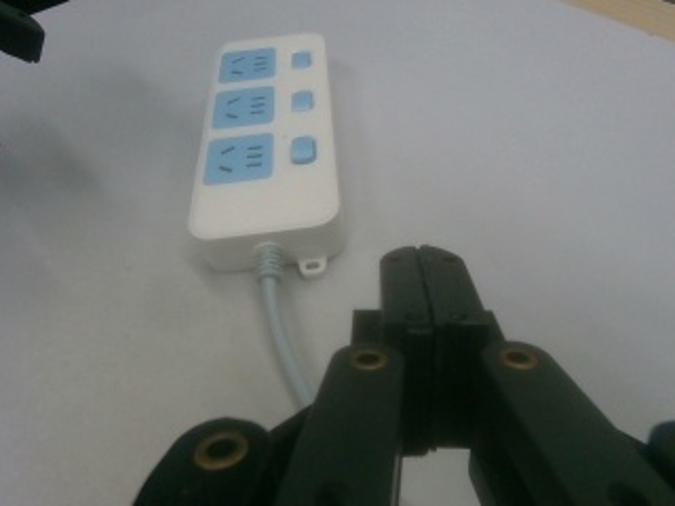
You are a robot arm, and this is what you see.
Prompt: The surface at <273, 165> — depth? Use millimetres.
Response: Depth: 232 millimetres.

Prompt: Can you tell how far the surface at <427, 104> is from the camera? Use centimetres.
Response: The camera is 29.3 centimetres from the surface at <427, 104>.

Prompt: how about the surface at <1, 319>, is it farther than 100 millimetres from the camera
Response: Yes

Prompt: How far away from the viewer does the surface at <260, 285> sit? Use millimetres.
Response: It's 221 millimetres away.

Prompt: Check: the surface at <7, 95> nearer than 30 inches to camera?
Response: Yes

